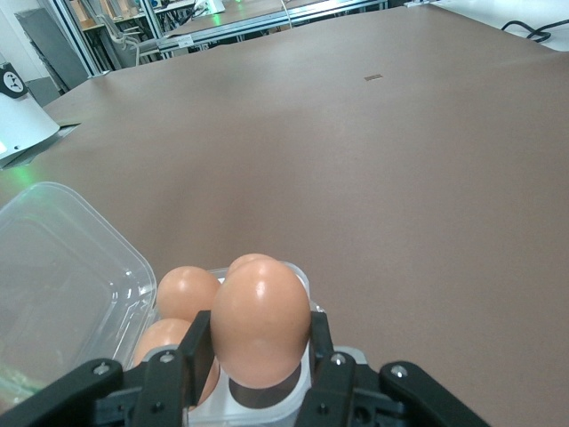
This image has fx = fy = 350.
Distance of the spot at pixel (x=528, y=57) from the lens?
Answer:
51.6 centimeters
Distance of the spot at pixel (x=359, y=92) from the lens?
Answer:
54.1 centimeters
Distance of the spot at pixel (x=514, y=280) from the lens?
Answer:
22.3 centimeters
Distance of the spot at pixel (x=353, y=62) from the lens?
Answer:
67.0 centimeters
